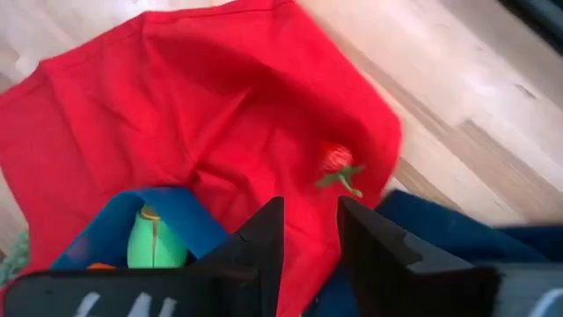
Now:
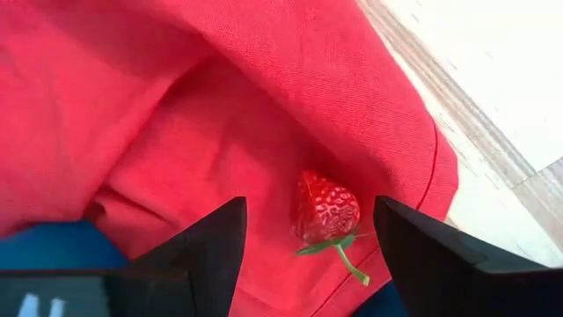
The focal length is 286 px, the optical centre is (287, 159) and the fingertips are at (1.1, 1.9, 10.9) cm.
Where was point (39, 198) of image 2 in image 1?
[163, 171]
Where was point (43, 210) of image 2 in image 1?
[166, 178]
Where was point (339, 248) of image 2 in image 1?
[342, 179]
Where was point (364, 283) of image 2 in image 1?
[359, 195]
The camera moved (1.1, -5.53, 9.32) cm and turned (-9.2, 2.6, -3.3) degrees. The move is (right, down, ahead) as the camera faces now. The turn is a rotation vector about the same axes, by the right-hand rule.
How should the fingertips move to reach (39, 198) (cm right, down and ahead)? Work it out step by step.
Same point in image 1: (163, 171)
Lens distortion: small
Corrected for the turn = (163, 171) rotated by (9.2, -2.6, 3.3) degrees = (147, 117)
Parallax in x = 147 − 39 = 108 px
Pixels from centre = 147 − 287 = -140 px
Depth = (focal length × move right − pixels from centre × move ahead) / parallax = (286 × 1.1 − (-140) × 9.32) / 108 = (314.6 − (-1304.8)) / 108 = 1619.4 / 108 = 15.0 cm
Right of the camera ≈ -13.2 cm
Down from the camera ≈ 2.1 cm
Offset = (right, down, depth) − fingertips = (-13.2, 2.1, 15.0) − (1.1, 1.9, 10.9) = (-14.3, 0.2, 4.1) cm
Would closing now pinch that exact spot? no
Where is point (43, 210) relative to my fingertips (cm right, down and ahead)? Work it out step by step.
Same point in image 1: (166, 178)
Lens distortion: small
Corrected for the turn = (166, 178) rotated by (9.2, -2.6, 3.3) degrees = (150, 124)
Parallax in x = 150 − 43 = 107 px
Pixels from centre = 150 − 287 = -137 px
Depth = (focal length × move right − pixels from centre × move ahead) / parallax = (286 × 1.1 − (-137) × 9.32) / 107 = (314.6 − (-1276.84)) / 107 = 1591.44 / 107 = 14.9 cm
Right of the camera ≈ -12.9 cm
Down from the camera ≈ 2.7 cm
Offset = (right, down, depth) − fingertips = (-12.9, 2.7, 14.9) − (1.1, 1.9, 10.9) = (-14.0, 0.8, 4.0) cm
Would closing now pinch that exact spot? no
